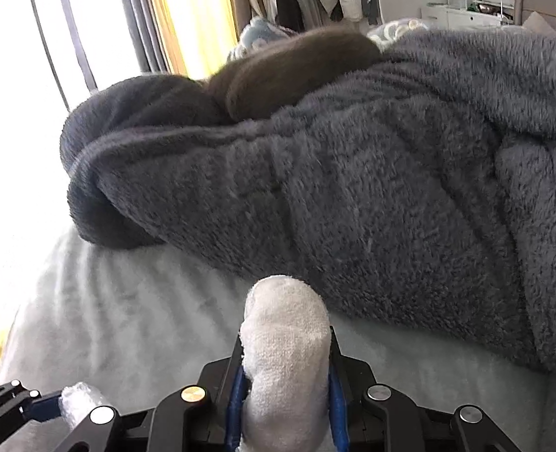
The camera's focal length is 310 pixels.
(1) Okay, pixel (478, 369) versus pixel (365, 108): which one's closer to the camera? Answer in a sentence.
Solution: I'd say pixel (478, 369).
(2) How far off is pixel (498, 153) from pixel (35, 374) (millimetres)? A rough figure will do. Tell me briefly.
Solution: Just about 448 mm.
(3) What's the 3D distance pixel (343, 3) to pixel (112, 272) (millimetres)? A rough figure will do. Tell me briefly.
Solution: Straight line: 1910 mm.
(4) Does pixel (343, 3) appear deeper in the image than pixel (498, 153)?
Solution: yes
